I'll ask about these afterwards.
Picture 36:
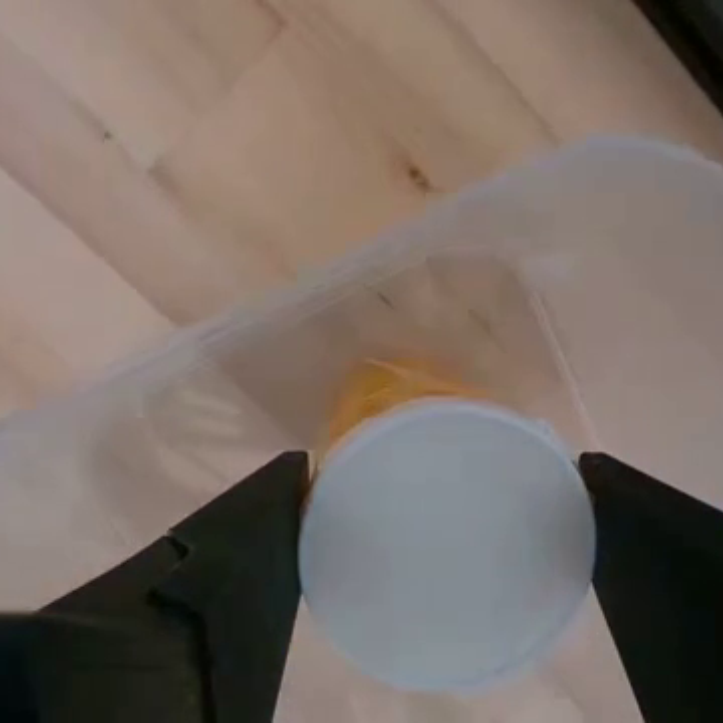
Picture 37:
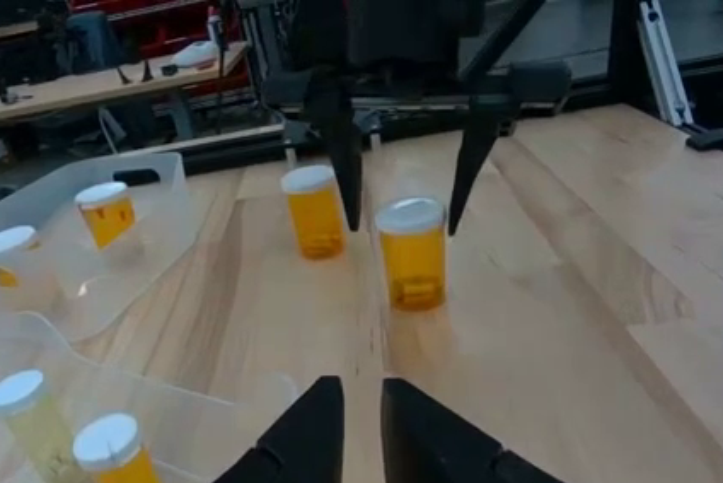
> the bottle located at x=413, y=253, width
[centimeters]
About 4.0 cm.
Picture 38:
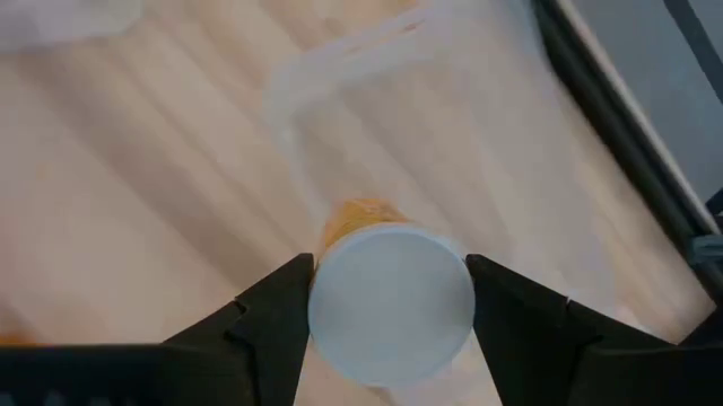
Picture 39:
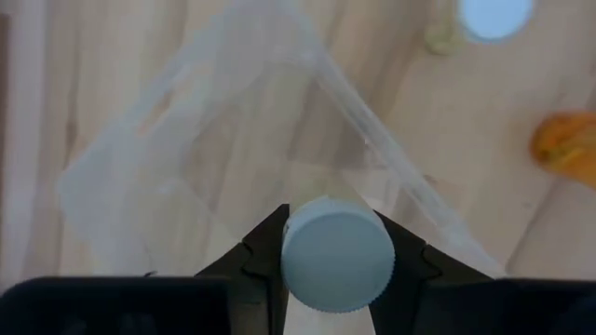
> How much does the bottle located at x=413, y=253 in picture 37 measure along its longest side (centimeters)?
About 7.4 cm.
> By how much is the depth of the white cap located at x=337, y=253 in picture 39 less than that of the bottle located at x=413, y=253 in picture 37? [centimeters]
28.3 cm.
